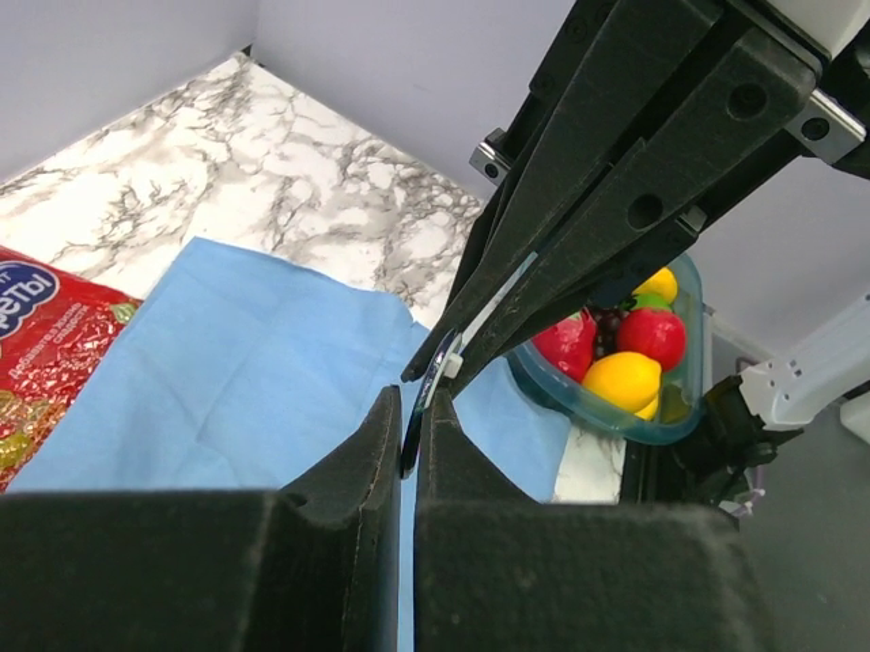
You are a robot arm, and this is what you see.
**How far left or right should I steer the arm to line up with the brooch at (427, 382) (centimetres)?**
right 0.3 centimetres

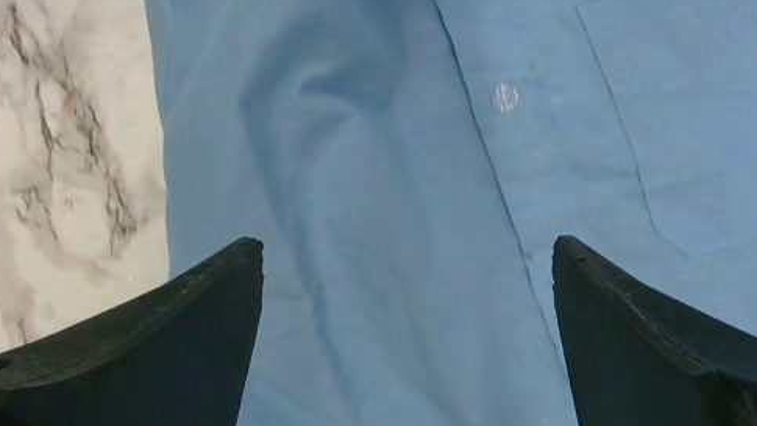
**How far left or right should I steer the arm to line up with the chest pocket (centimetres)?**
right 14.3 centimetres

